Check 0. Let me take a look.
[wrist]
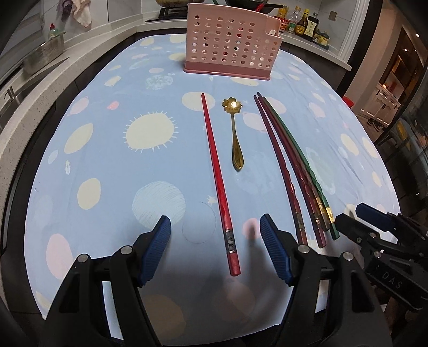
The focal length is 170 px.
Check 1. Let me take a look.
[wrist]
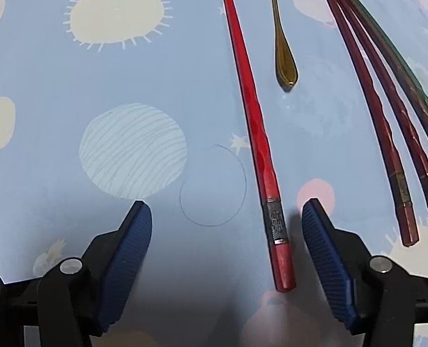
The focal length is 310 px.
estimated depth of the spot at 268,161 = 140 mm
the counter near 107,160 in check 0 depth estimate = 157 mm
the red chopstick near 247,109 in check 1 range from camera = 150 mm
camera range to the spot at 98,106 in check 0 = 200 mm
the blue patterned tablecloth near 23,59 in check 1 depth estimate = 145 mm
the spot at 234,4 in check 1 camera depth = 181 mm
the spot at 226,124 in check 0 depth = 204 mm
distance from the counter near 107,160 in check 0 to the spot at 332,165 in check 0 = 294 mm
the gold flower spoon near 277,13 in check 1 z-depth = 183 mm
